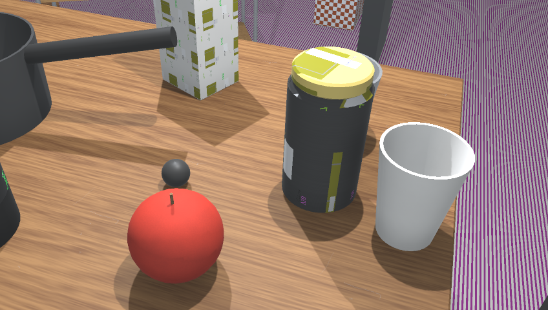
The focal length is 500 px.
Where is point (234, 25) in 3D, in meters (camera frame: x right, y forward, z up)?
(-0.050, 0.637, 0.165)

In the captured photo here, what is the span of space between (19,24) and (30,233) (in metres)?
0.292

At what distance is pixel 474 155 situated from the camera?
415 mm

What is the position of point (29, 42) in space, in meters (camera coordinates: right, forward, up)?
(-0.273, 0.557, 0.126)

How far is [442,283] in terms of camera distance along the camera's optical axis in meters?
0.432

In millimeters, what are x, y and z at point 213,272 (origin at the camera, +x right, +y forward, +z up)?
(-52, 433, -102)

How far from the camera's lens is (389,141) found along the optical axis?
0.447 meters

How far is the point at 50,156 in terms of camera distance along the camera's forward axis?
1.806 ft

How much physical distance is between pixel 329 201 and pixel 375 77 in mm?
157

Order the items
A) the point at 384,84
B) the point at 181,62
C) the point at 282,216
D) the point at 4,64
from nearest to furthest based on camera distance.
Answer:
1. the point at 282,216
2. the point at 4,64
3. the point at 181,62
4. the point at 384,84

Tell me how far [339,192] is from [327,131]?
0.248 ft

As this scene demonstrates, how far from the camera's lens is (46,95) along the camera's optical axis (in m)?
0.608

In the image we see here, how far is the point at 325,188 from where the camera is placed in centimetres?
46.7

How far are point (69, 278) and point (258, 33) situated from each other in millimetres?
2366

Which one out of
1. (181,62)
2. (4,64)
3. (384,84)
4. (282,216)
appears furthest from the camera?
(384,84)

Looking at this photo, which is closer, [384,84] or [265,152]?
[265,152]

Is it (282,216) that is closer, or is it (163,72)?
(282,216)

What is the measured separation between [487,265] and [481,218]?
0.199m

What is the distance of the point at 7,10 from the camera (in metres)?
0.857

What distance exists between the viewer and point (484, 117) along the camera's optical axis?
6.873 feet

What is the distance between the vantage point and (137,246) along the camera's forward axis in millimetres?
387

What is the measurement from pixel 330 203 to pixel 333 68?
5.24 inches

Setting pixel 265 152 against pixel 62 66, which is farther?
pixel 62 66
